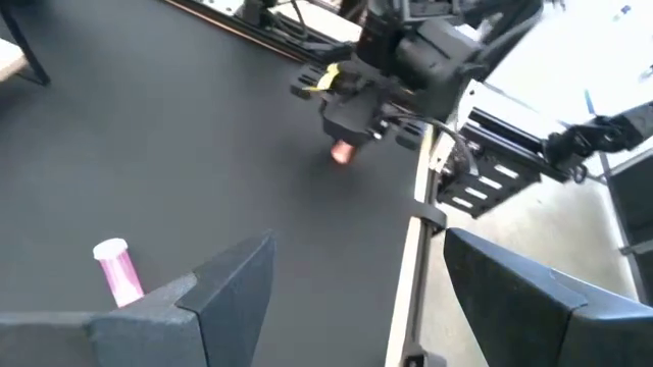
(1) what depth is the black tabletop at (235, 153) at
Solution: 43.9 cm
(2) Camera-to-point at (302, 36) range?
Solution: 56.5 cm
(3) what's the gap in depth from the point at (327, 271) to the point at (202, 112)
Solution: 6.0 cm
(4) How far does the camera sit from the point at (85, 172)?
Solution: 36.3 cm
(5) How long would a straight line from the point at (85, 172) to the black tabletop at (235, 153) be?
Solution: 16.7 cm
